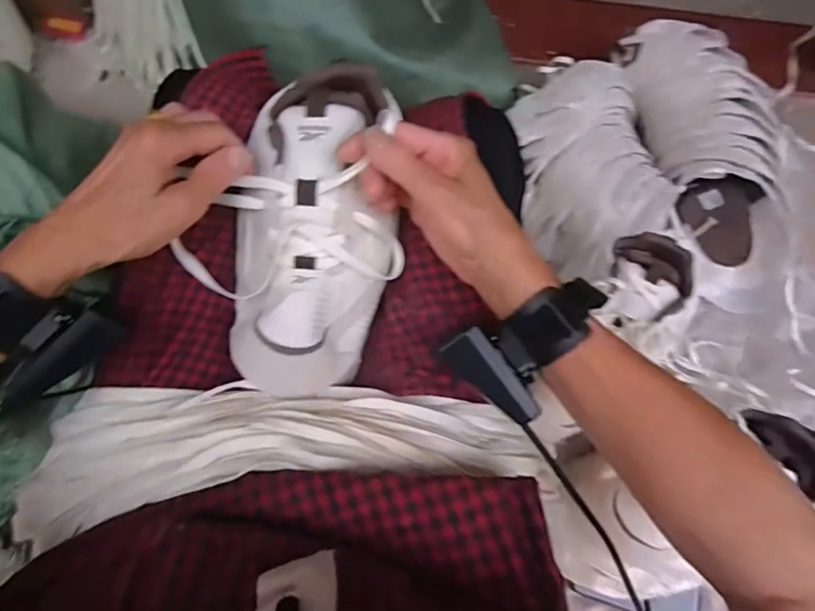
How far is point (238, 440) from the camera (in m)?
0.30
